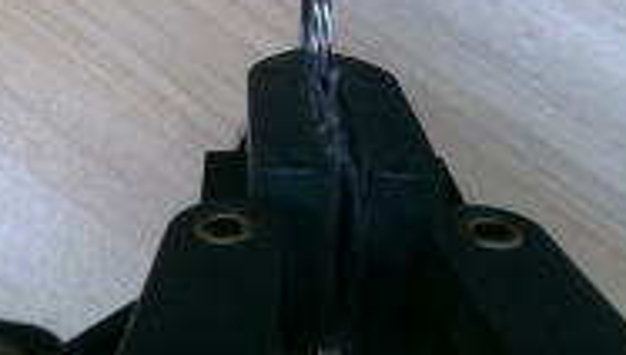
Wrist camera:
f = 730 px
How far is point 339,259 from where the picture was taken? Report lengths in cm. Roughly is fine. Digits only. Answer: 9
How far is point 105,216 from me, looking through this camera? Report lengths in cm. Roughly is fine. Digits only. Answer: 15
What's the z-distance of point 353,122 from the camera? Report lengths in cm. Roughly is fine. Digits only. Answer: 9
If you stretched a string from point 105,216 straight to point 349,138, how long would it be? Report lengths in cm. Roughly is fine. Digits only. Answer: 8
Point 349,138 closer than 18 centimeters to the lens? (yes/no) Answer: Yes
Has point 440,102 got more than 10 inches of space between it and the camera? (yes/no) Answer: No
